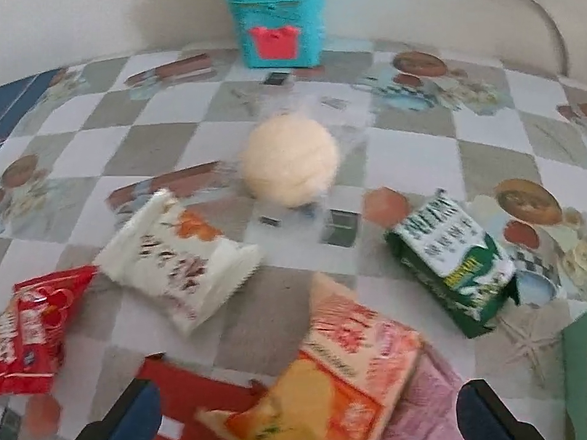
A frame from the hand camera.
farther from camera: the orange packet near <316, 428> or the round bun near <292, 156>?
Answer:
The round bun
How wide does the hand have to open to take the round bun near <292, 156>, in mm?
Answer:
53 mm
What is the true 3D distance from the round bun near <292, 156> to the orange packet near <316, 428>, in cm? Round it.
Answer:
14 cm
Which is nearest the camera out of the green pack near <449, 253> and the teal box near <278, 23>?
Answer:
The green pack
